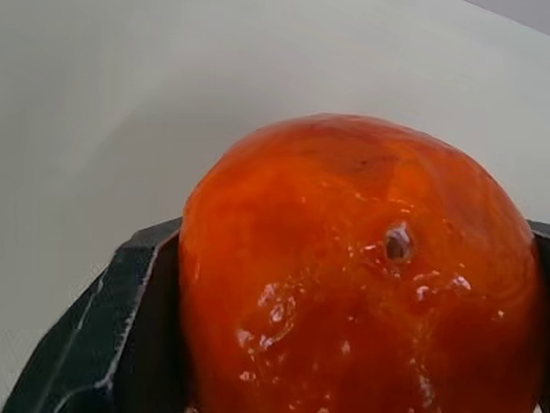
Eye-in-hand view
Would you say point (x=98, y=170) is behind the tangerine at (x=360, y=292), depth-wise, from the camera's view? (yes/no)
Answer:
Yes.
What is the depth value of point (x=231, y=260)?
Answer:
70 mm.
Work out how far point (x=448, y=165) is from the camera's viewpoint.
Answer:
76 mm.
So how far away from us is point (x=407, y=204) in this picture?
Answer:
68 mm.
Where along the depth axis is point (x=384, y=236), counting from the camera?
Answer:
66 mm.
